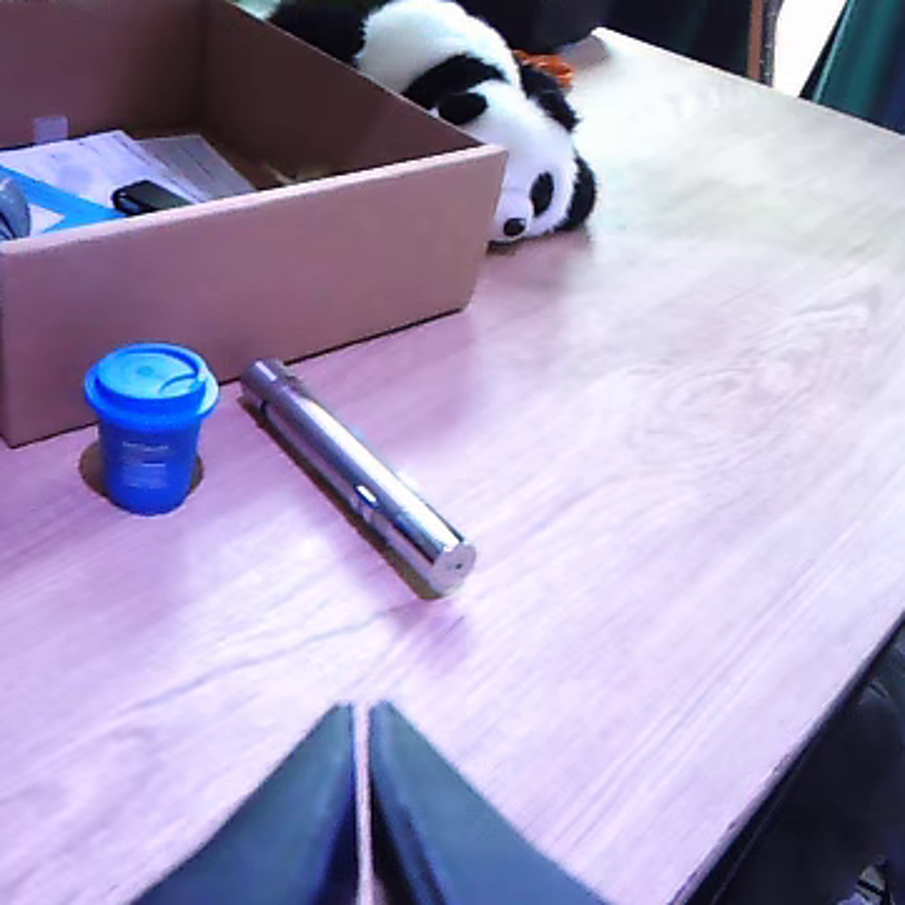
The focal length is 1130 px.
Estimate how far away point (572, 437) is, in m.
0.398
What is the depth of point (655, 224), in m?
0.555
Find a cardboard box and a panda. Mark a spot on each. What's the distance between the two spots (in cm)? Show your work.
Cardboard box: at (309, 266), depth ≈ 38.7 cm
Panda: at (419, 46), depth ≈ 52.8 cm
Difference across the image ≈ 14.0 cm
Depth difference = 52.8 - 38.7 = 14.1 cm
Distance = sqrt(difference across the image^2 + depth difference^2) = sqrt(14.0^2 + 14.1^2) = 19.9 cm
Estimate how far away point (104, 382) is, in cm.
31.0
